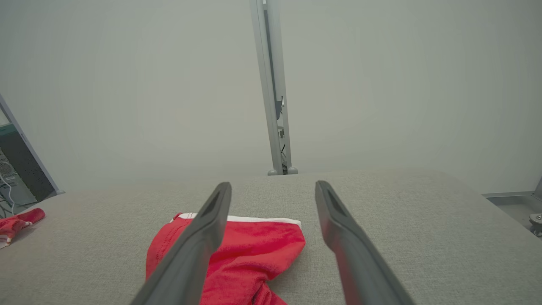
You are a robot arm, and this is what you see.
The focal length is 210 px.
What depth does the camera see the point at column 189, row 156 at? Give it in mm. around 795 millimeters
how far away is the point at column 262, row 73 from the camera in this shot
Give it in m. around 0.650 meters
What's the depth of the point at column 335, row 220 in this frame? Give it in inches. around 3.2 inches
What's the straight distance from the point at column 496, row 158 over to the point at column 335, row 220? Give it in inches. around 38.9 inches
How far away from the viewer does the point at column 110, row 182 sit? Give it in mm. around 869 millimeters
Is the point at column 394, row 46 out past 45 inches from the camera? no
